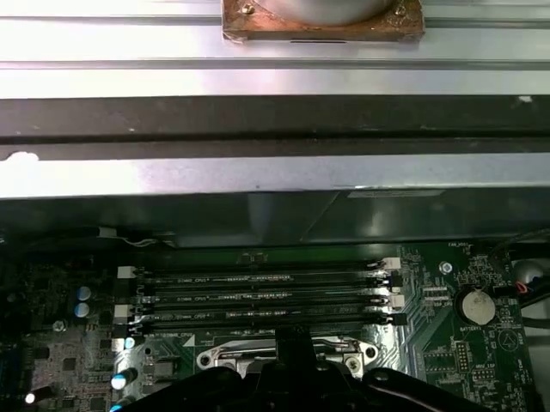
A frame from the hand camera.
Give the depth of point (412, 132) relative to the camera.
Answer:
roughly 6.4cm
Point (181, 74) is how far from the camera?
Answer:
roughly 25.6cm
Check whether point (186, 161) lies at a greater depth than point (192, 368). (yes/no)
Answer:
no
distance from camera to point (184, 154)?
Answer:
roughly 6.1cm
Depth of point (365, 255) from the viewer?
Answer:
roughly 20.7cm
